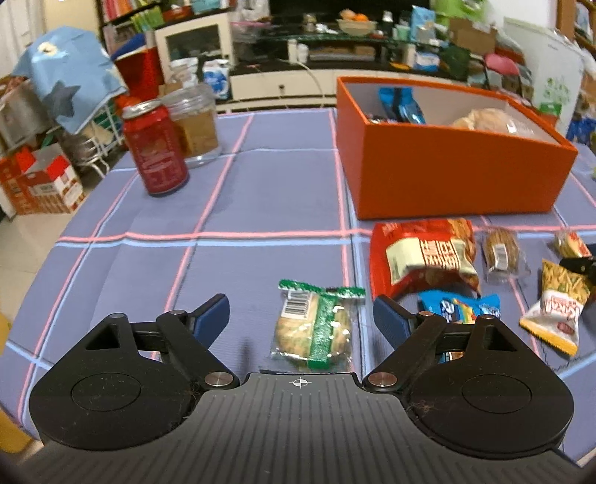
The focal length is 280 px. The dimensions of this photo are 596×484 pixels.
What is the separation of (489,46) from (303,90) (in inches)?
49.81

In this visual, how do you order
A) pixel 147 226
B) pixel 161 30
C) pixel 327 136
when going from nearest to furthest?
pixel 147 226, pixel 327 136, pixel 161 30

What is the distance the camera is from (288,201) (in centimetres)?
30.2

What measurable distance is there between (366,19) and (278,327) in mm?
1689

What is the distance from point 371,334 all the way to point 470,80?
1.725m

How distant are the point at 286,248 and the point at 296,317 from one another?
0.274 ft

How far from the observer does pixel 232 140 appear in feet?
1.383

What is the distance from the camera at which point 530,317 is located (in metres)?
0.173

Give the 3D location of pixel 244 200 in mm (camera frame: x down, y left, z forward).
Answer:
(-38, 67, 308)

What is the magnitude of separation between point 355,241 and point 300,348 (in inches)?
4.79

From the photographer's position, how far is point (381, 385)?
0.197ft

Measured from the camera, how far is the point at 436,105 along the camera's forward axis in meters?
0.340

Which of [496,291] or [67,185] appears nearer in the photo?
[496,291]

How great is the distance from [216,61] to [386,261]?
1.645 metres

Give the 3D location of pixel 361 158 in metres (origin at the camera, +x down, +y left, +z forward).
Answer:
(-0.065, -0.049, 0.230)

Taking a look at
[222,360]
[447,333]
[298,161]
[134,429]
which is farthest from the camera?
[298,161]

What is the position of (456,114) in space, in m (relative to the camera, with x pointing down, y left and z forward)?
(-0.180, -0.229, 0.346)

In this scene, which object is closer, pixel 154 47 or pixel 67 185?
pixel 67 185

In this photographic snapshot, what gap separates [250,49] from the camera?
140.6 centimetres

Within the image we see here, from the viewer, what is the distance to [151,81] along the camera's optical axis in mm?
1329

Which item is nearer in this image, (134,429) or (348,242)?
(134,429)

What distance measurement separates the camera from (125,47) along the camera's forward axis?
4.103ft

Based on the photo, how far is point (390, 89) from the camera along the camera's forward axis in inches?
12.10
